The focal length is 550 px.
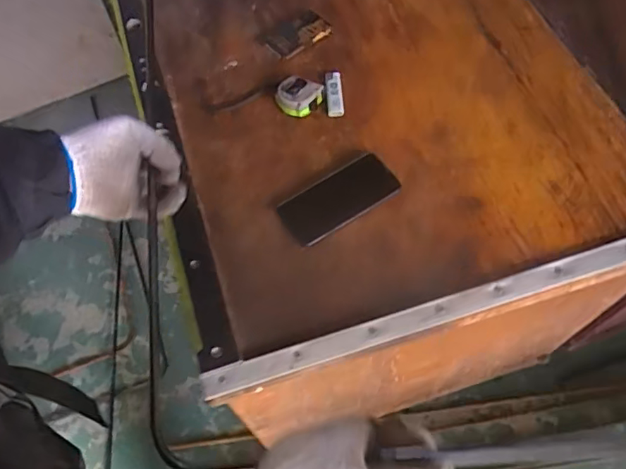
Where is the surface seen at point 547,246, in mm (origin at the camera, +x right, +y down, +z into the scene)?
(296, 15, 718)

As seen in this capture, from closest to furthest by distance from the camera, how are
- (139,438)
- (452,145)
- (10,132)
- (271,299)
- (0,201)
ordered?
1. (0,201)
2. (10,132)
3. (271,299)
4. (452,145)
5. (139,438)

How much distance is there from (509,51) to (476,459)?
3.005 ft

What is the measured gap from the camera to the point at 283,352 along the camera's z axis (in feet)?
2.080

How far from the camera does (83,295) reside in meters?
1.512

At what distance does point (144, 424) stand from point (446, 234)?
3.338 feet

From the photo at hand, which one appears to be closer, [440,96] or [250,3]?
[440,96]

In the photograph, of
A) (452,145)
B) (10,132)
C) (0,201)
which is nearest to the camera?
(0,201)

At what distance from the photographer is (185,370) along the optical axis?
1399mm

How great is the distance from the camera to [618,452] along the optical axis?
128.2 centimetres

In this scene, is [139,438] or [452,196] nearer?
[452,196]

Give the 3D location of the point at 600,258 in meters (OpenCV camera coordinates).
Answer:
(0.344, 0.029, 0.684)

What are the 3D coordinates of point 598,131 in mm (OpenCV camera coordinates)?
(390, -142, 782)

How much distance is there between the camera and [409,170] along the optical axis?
753 millimetres

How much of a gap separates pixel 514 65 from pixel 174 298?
40.60 inches

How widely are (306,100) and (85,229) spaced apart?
1.031m

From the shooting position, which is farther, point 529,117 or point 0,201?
point 529,117

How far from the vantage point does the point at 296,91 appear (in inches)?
30.87

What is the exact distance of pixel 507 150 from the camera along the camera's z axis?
2.518 feet

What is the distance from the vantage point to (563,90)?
82.9 centimetres

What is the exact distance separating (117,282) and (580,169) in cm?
120.5

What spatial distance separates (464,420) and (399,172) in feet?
2.720

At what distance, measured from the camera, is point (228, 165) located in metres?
0.793
